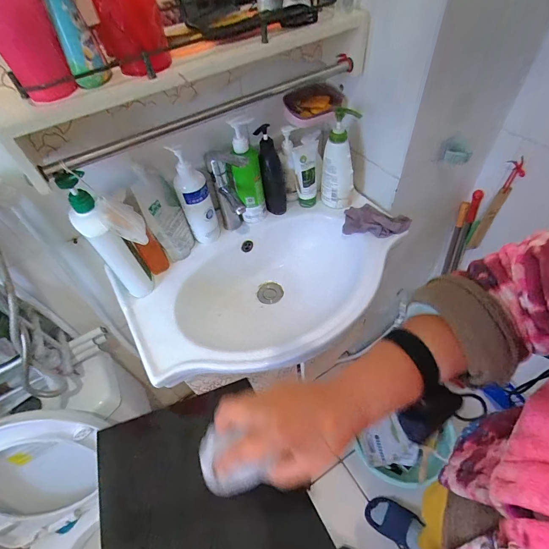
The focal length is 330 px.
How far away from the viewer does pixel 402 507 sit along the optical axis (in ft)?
3.758

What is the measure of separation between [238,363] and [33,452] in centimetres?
56.7

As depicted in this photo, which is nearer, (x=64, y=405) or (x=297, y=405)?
(x=297, y=405)

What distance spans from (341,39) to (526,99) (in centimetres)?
46.2

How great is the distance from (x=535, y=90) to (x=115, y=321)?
115.3 cm

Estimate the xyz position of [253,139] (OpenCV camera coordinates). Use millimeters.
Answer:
(-45, -287, 697)

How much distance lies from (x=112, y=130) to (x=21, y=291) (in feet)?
1.329

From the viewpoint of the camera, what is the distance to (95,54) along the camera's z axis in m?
0.439

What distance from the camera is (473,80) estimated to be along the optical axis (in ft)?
2.374

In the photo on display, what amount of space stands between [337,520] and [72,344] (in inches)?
42.02

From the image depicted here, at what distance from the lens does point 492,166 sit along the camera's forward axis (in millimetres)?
868

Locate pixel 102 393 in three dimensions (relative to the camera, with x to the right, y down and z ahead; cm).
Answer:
(-44.6, 31.0, 84.9)

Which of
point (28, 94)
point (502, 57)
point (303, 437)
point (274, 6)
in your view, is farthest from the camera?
point (502, 57)

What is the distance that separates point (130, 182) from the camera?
619mm

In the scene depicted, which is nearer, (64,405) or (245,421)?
(245,421)

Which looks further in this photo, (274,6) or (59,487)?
(59,487)

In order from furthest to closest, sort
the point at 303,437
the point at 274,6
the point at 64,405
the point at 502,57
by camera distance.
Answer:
1. the point at 64,405
2. the point at 502,57
3. the point at 274,6
4. the point at 303,437

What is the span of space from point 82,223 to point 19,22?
10.73 inches

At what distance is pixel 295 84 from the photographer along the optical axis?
614 millimetres

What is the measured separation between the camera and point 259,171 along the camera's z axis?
0.730m

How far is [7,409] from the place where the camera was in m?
0.775

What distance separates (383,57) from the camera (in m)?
0.671

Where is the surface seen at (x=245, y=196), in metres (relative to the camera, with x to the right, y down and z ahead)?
(-0.067, -0.181, 0.762)
